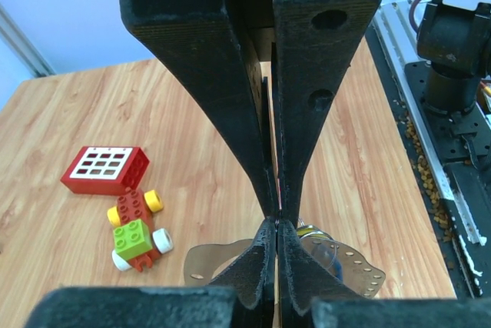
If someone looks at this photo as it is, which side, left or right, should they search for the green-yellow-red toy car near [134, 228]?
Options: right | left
left
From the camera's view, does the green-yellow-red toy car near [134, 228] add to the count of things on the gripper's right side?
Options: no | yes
no
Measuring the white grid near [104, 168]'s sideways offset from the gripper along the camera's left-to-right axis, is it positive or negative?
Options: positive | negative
negative
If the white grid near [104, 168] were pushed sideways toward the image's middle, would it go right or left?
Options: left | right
right
